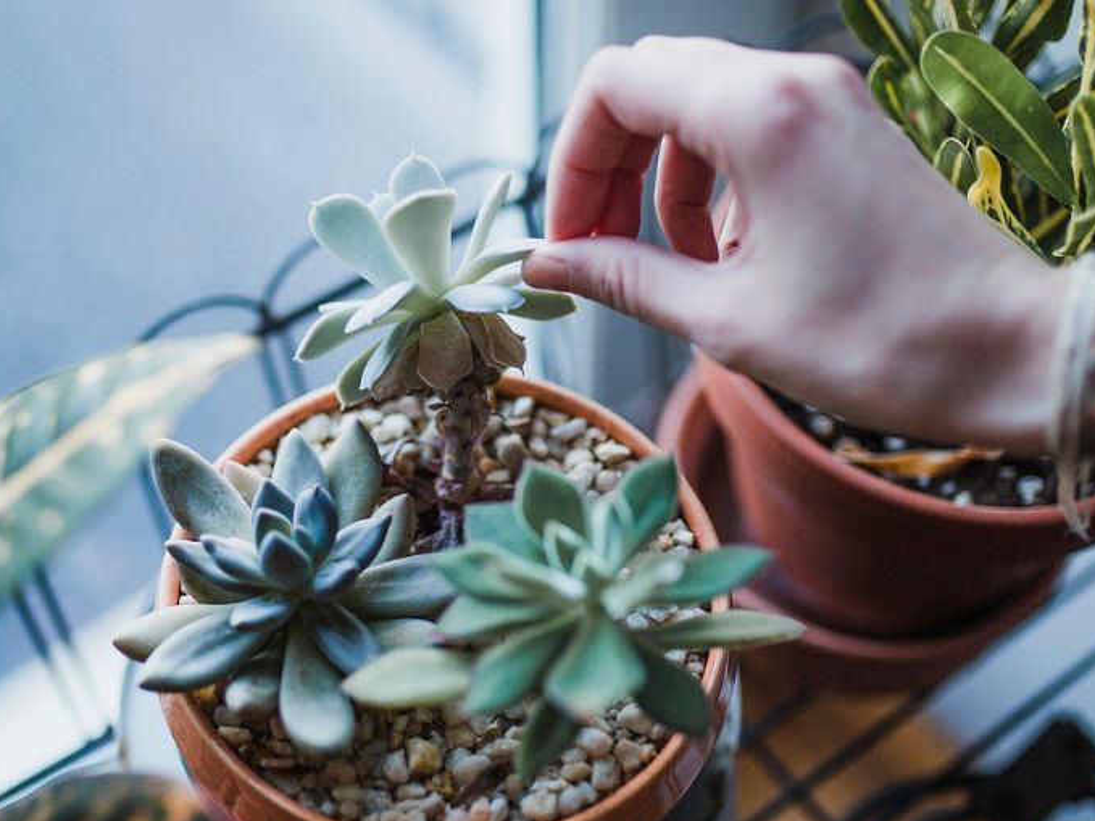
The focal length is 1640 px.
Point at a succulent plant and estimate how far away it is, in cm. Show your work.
Pixel: (573, 610)
Endpoints: (345, 683), (765, 557)
Size in the image = √((765 - 345)² + (683 - 557)²) = 438 px
Physical size ≈ 9.1 cm
Depth = focal length · physical size / size in the image = 1640 · 9.1 / 438 = 34.1 cm
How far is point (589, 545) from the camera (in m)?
0.349
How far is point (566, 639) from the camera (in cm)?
34.0
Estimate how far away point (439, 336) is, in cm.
39.2
